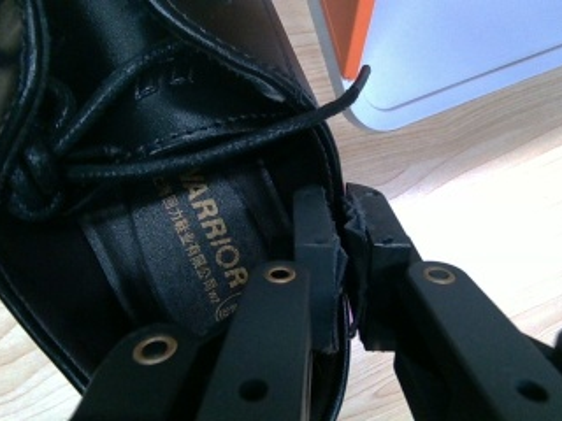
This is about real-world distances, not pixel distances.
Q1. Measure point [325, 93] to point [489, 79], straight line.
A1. 8.7 centimeters

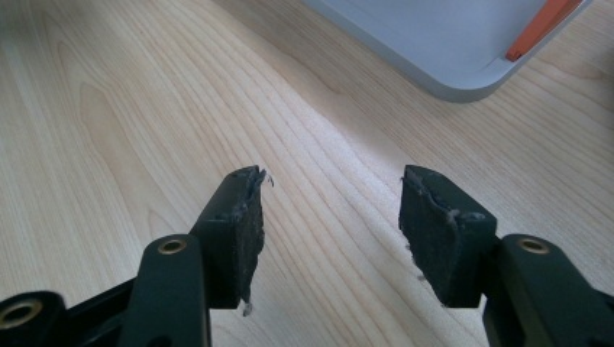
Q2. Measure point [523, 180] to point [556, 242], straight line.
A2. 2.9 centimeters

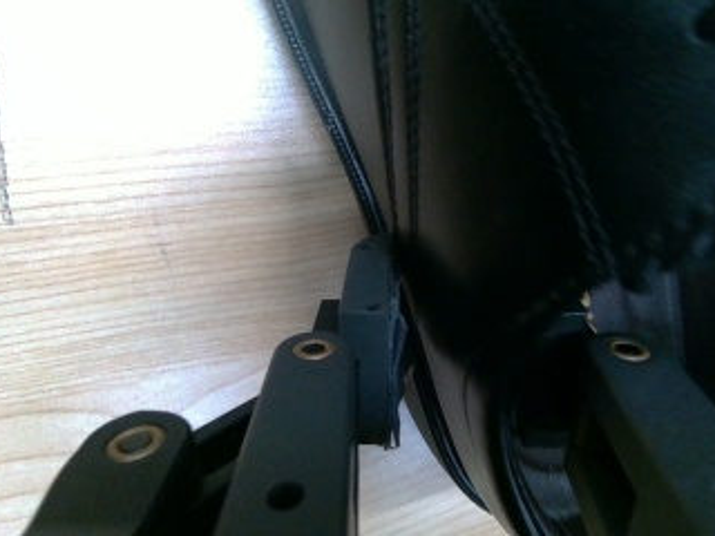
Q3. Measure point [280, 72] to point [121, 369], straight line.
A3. 9.7 centimeters

